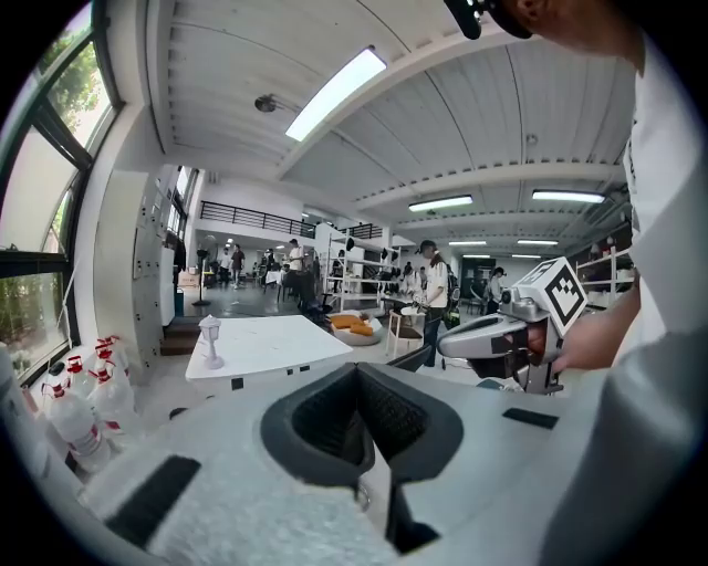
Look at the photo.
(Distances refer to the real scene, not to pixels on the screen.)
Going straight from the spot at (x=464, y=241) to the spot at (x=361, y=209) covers 10 ft.
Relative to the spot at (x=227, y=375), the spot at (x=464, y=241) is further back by 12 ft.
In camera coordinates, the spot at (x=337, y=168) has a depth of 8 ft.
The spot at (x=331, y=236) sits 11 ft from the camera.
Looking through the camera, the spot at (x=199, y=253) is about 9 ft away.
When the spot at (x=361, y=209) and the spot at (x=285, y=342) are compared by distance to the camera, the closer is the spot at (x=285, y=342).
